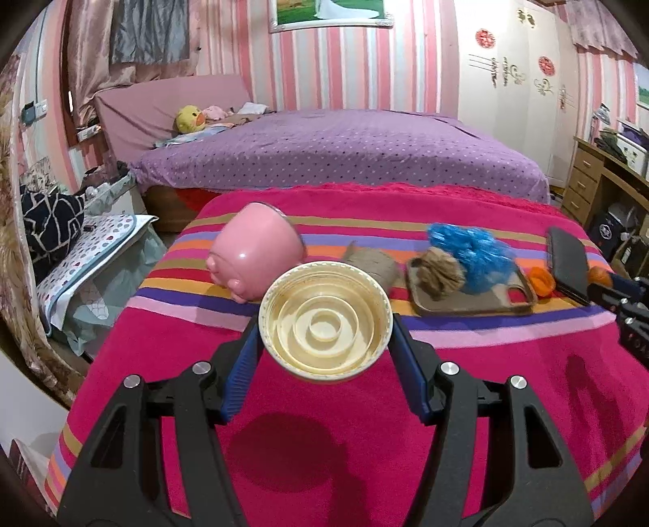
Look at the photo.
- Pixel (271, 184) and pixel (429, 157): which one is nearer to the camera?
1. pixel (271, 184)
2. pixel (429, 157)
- 2
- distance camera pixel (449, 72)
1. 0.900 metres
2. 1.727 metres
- 2
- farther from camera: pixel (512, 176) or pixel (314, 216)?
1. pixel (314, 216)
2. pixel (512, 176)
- 2
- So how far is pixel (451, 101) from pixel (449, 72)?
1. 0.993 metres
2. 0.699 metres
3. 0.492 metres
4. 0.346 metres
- 4
